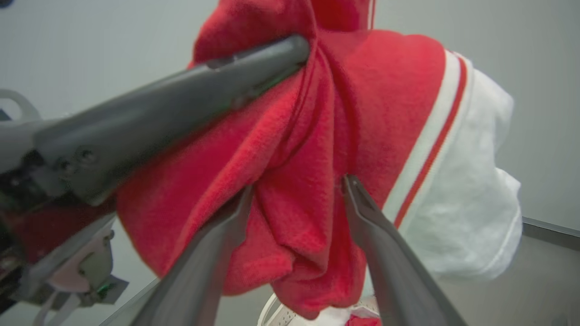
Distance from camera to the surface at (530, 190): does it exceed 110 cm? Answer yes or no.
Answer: no
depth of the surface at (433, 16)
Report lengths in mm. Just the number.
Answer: 464
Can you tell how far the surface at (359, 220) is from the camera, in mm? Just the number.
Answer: 81
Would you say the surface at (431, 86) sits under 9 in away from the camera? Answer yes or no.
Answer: yes
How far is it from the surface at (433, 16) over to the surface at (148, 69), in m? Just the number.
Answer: 0.651
